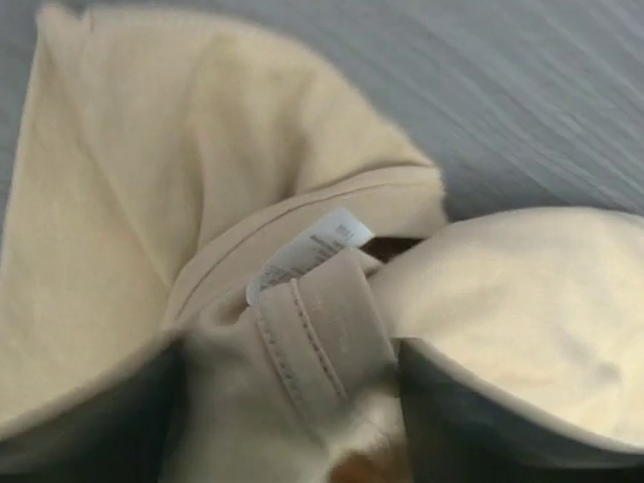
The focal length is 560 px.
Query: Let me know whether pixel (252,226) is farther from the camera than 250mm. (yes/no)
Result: No
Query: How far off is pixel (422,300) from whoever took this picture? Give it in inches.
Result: 6.1in
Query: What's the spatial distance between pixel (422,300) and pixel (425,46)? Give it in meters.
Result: 0.092m
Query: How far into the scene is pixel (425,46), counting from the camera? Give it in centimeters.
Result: 19.5cm
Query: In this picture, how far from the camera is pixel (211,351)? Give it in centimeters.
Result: 12.3cm
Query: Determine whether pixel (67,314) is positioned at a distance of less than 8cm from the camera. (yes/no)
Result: No
